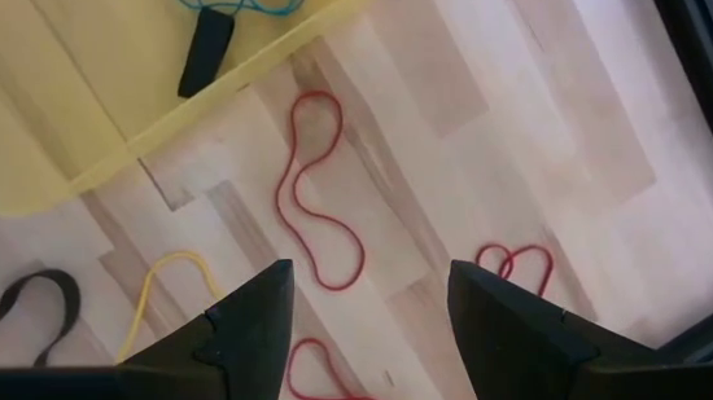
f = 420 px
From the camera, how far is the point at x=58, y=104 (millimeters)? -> 254mm
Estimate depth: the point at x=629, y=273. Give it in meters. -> 0.319m
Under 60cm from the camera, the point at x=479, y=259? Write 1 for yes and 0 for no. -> 1
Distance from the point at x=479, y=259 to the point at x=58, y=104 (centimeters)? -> 29.4cm
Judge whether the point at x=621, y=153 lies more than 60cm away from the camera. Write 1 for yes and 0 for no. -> 0
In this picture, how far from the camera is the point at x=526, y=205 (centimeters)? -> 30.4cm
